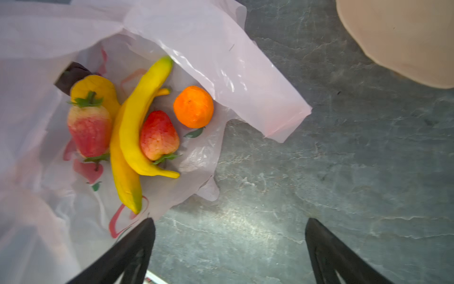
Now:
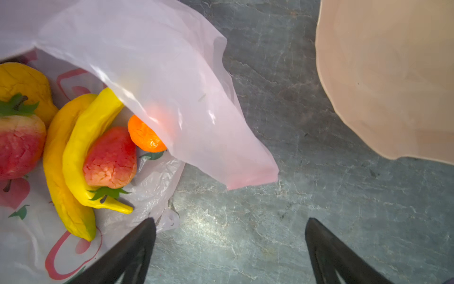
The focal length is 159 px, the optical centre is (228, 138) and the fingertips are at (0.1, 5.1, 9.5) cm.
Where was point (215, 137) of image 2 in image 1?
[247, 80]
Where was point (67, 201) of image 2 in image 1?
[122, 173]
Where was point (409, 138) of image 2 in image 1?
out of view
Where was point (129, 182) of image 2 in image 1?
[177, 147]
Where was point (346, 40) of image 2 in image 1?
out of view
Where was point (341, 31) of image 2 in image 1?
out of view
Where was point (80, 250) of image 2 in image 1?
[132, 217]
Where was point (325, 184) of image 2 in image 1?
[368, 141]
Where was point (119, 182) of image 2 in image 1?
[169, 145]
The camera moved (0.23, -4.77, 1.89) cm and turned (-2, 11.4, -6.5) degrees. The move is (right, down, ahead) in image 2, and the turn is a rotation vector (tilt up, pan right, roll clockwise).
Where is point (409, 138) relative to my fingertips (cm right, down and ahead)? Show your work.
In image 1: out of view, so can't triangulate
Depth by eye ≈ 19.4 cm
Right of the camera = (x − centre x) × depth ÷ focal length = (409 − 228) × 19.4 ÷ 159 = 22.1 cm
Down from the camera = (y − centre y) × depth ÷ focal length = (138 − 138) × 19.4 ÷ 159 = 0.0 cm
Offset = (right, down, depth) − fingertips = (22.1, 0.0, 19.4) − (0.1, 5.1, 9.5) = (22.0, -5.1, 9.9) cm
Would the fingertips close on that exact spot? no
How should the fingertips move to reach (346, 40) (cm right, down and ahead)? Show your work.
In image 1: out of view, so can't triangulate
Depth by eye ≈ 21.6 cm
Right of the camera ≈ 16.0 cm
Down from the camera ≈ -12.3 cm
Offset = (right, down, depth) − fingertips = (16.0, -12.3, 21.6) − (0.1, 5.1, 9.5) = (15.9, -17.4, 12.1) cm
Would the fingertips close on that exact spot? no
